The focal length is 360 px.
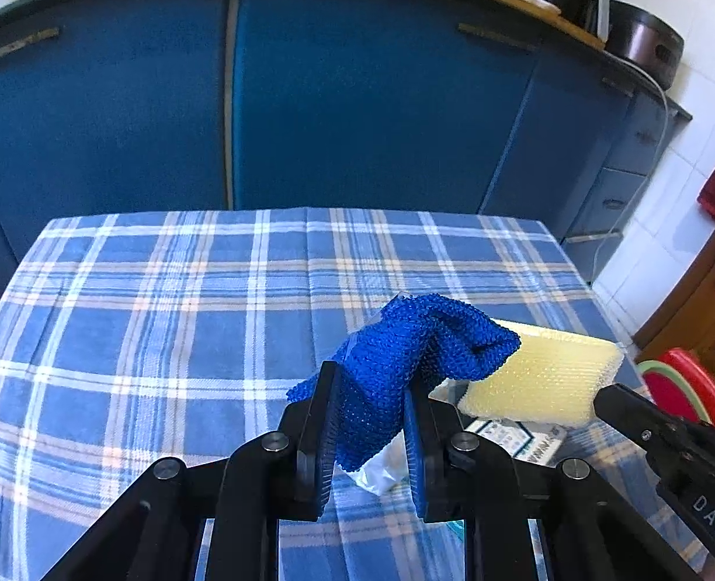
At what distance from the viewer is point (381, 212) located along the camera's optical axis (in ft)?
1.109

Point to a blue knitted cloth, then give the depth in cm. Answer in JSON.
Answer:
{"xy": [417, 346], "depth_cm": 10.1}

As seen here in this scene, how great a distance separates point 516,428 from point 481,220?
0.235 m

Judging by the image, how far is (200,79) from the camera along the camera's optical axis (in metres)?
0.340

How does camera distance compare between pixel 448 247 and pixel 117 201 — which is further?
pixel 117 201

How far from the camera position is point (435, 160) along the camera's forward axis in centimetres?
54.8

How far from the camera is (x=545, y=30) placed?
0.407m

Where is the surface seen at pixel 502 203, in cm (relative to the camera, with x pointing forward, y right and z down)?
(68.6, 29.7, -17.8)

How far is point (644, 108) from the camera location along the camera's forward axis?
60.7cm

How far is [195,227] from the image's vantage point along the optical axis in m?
0.290

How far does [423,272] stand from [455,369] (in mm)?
187

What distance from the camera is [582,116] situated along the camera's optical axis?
1.874 feet

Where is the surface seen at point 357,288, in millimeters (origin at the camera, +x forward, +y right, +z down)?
(267, 0, -1)

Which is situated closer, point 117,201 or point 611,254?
point 117,201

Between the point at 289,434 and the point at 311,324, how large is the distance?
16.1 centimetres

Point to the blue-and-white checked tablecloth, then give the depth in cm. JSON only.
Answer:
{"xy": [148, 317], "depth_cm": 21.9}

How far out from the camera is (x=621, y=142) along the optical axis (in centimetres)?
67.7

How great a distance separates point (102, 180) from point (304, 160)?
0.925 feet

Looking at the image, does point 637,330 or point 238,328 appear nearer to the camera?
point 238,328
